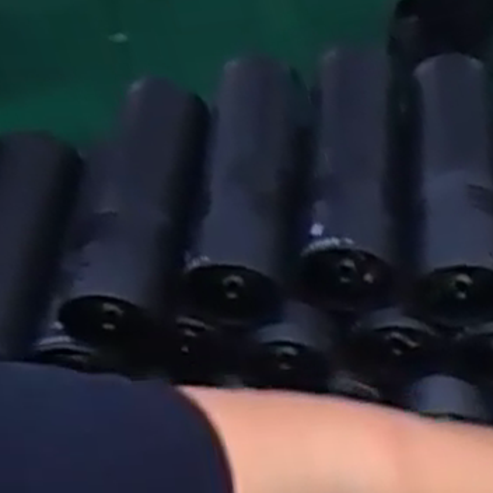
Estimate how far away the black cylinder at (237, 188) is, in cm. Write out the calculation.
Opposite edges: (274, 59), (226, 319)
True span ≈ 14.7 cm
Apparent span = sqrt((274 - 226)^2 + (319 - 59)^2) = 264 px
Focal length ≈ 1080 px
Distance = focal length * true span / apparent span = 1080 * 14.7 / 264 = 60.1 cm
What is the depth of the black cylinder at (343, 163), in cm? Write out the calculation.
Opposite edges: (348, 48), (348, 310)
True span ≈ 15.0 cm
Apparent span = 310 - 48 = 262 px
Distance = focal length * true span / apparent span = 1080 * 15.0 / 262 = 61.8 cm
